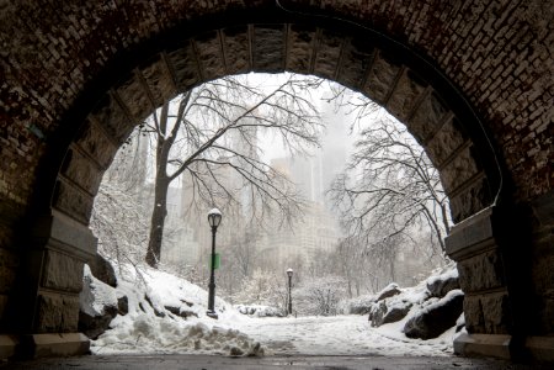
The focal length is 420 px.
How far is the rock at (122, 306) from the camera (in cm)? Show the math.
Edge pixels: (122, 295), (123, 315)
Actual size ≈ 35.7 cm
Size in pixels = √((123 - 122)² + (315 - 295)²) = 20 px
Distance = focal length · actual size / size in pixels = 420 · 35.7 / 20 = 749.7 cm
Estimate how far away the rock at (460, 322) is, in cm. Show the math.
Edge pixels: (463, 312), (458, 332)
Actual size ≈ 33.6 cm
Size in pixels = √((463 - 458)² + (332 - 312)²) = 21 px
Distance = focal length · actual size / size in pixels = 420 · 33.6 / 21 = 672.0 cm
